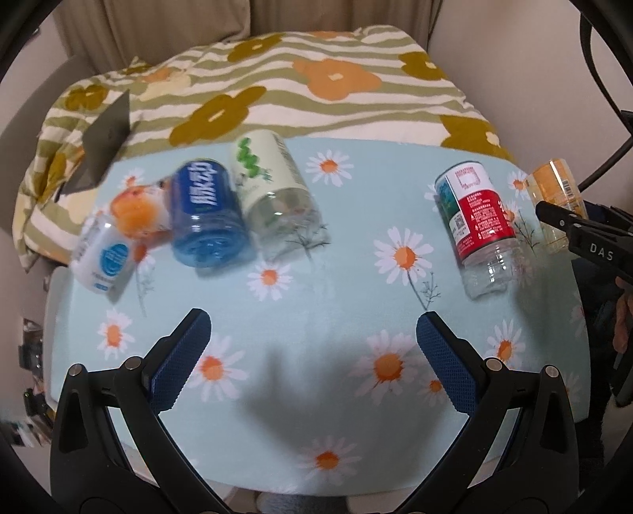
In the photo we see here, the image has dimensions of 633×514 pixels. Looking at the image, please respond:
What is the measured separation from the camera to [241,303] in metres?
0.207

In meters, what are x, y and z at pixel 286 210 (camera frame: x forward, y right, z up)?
(0.190, -0.022, 0.025)

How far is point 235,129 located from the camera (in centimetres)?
53.0

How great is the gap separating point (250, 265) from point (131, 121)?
35.53 inches

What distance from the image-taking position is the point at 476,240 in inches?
7.15

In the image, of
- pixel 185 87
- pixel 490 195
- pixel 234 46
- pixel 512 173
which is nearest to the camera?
pixel 490 195

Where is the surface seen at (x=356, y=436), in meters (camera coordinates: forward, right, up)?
(0.155, 0.035, -0.164)

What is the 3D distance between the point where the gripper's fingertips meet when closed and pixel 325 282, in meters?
0.085

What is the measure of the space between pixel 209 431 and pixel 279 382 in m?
0.088

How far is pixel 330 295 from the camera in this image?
21.0cm

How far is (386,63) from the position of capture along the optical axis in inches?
27.95

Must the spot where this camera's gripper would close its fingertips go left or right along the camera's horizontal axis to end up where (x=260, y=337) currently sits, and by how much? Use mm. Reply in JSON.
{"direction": "left", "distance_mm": 47}

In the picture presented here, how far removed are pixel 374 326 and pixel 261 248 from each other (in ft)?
0.411

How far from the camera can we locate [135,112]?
64.7 centimetres

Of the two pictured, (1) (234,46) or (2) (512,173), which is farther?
(1) (234,46)

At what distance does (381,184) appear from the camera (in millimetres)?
258

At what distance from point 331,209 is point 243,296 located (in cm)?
12.1

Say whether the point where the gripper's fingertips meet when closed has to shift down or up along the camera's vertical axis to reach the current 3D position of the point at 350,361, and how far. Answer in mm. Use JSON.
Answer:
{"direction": "down", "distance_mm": 65}

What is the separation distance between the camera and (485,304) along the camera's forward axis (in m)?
0.199

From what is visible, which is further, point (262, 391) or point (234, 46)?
point (234, 46)

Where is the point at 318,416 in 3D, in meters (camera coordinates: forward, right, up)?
(0.165, 0.003, -0.145)

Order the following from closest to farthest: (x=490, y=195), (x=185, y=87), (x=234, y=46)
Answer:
(x=490, y=195) < (x=185, y=87) < (x=234, y=46)

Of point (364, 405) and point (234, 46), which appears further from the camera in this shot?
point (234, 46)

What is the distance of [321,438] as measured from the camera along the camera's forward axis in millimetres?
155

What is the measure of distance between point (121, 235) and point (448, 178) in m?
0.338

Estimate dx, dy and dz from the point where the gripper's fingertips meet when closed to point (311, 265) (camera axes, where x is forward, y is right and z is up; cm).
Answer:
(9.1, -0.3, 1.3)

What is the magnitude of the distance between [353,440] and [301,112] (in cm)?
64.6
